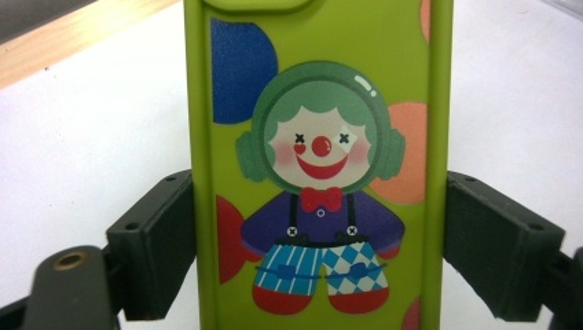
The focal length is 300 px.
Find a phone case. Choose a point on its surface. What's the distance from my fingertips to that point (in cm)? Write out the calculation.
Where the fingertips would meet: pixel (316, 184), depth ≈ 11.4 cm
Phone case: pixel (318, 73), depth ≈ 7.6 cm
Forward = object depth − fingertip depth = 7.6 − 11.4 = -3.8 cm
Right of the fingertips ≈ -0.3 cm
Down from the fingertips ≈ -3.1 cm
Distance = √(forward² + right² + down²) = √((-3.8)² + (-0.3)² + (-3.1)²) = 4.9 cm
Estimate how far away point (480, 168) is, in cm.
18.3
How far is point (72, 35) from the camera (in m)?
0.289
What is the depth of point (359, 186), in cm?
7.9
